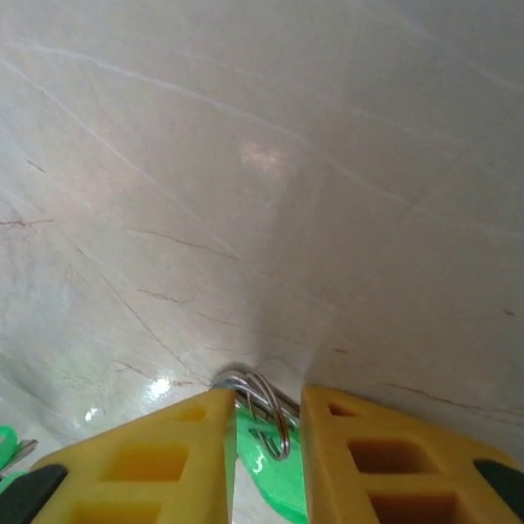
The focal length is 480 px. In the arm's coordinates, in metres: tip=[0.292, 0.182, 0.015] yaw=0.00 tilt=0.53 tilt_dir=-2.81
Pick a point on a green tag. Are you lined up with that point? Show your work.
Green tag: at (279, 481)
Spot straight below the gripper: (272, 404)
Offset right in the image ~ 0.002 m
Offset up in the image ~ -0.029 m
Image right, in the arm's axes = (cos(yaw), sin(yaw)) = (cos(0.00), sin(0.00)) = (1.000, 0.000)
Image up, in the arm's axes = (-sin(yaw), cos(yaw)) = (0.000, 1.000)
Move = offset right * image right + offset up * image up = 0.002 * (1.000, 0.000) + (-0.029) * (0.000, 1.000) = (0.002, -0.029) m
Target = tip + move = (0.292, 0.182) + (0.002, -0.029) = (0.294, 0.153) m
Length of the move = sqrt(0.002**2 + (-0.029)**2) = 0.029 m
Lined up (within 0.02 m)? 0.029 >= 0.02, so no
